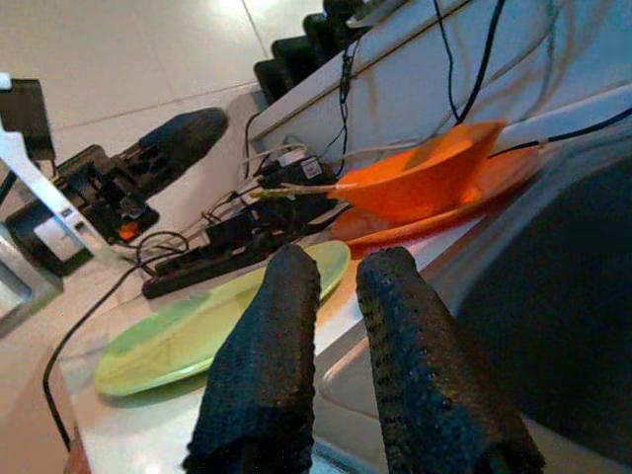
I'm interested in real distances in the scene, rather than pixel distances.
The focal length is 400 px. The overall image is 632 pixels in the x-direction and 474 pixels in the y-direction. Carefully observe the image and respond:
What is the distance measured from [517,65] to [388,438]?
53.2cm

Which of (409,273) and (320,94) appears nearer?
(409,273)

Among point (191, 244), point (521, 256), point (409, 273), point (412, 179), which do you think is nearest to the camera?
point (409, 273)

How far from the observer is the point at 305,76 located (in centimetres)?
83.9

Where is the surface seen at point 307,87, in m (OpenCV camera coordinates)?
(-0.014, -0.265, 0.721)

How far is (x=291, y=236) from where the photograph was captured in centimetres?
61.0

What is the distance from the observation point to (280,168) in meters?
0.770

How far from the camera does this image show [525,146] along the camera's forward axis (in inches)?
19.26

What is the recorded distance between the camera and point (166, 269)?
680 millimetres

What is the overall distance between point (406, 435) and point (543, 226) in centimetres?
29.4

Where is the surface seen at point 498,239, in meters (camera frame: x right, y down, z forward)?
(0.131, 0.005, 0.281)

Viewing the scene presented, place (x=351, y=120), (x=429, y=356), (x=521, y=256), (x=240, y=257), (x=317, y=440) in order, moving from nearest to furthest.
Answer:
(x=429, y=356), (x=317, y=440), (x=521, y=256), (x=240, y=257), (x=351, y=120)

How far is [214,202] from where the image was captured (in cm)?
91.2

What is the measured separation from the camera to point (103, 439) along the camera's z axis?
24.3 cm

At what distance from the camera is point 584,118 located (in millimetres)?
450

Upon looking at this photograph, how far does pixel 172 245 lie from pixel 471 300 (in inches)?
28.87

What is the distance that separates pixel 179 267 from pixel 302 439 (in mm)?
651

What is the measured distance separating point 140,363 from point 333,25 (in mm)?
645

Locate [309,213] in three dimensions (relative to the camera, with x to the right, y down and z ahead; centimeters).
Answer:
(-0.9, -3.0, 64.8)

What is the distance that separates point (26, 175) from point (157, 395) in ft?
0.522

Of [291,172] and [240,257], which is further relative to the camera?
[291,172]

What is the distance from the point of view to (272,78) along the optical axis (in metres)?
0.896

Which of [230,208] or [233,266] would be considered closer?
[233,266]
